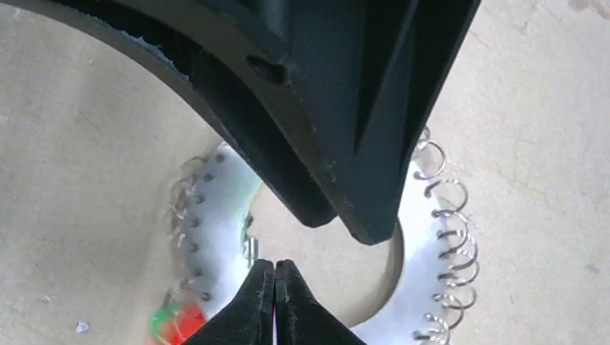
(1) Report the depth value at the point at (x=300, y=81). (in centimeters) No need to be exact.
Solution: 11
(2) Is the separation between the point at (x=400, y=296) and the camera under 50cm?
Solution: yes
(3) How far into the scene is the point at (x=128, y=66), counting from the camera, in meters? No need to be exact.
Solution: 0.24
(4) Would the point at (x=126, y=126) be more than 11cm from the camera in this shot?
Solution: yes
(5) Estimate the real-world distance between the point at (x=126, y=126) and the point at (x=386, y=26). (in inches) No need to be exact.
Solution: 6
